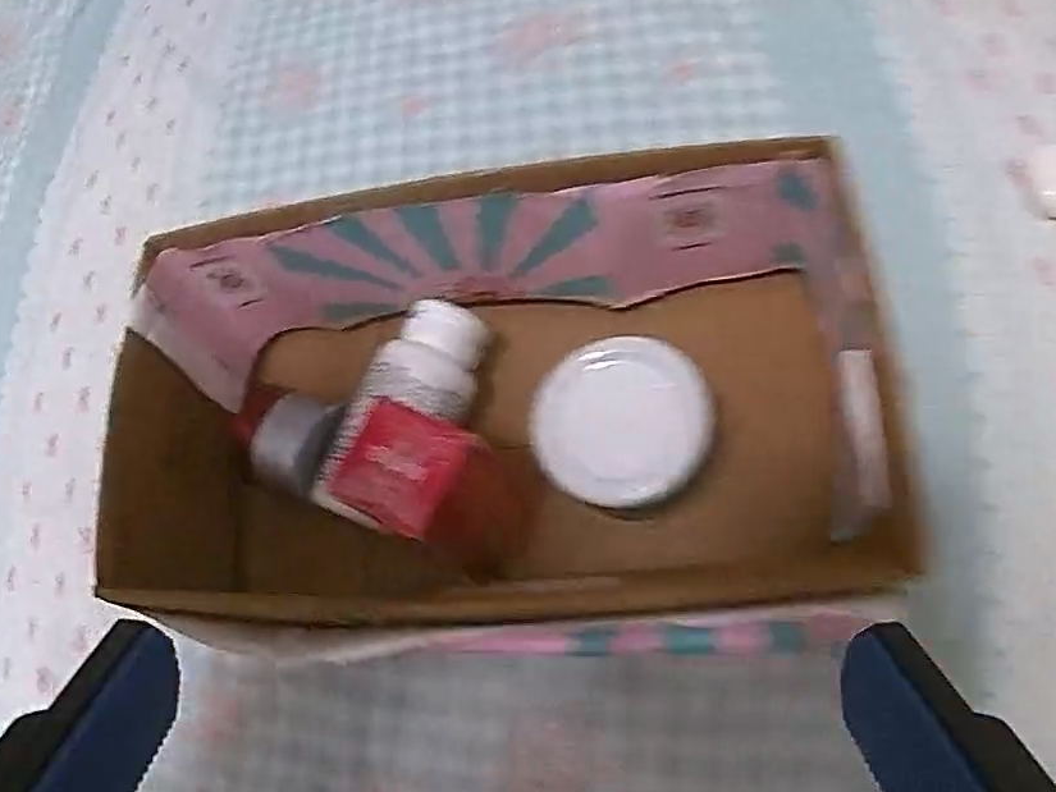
Q: Ignoring the half of the frame that the part of the cardboard box @ (178, 558) is in, which half remains to look at, left or right?
A: Right.
Q: If the white-lidded jar were pushed straight away from the white pill bottle @ (434, 360), which way would it move from the camera's view, right or left?
A: Right.
Q: In the image, which direction should the white-lidded jar be nudged to increase its distance from the white pill bottle @ (434, 360), right or left?
A: Right.
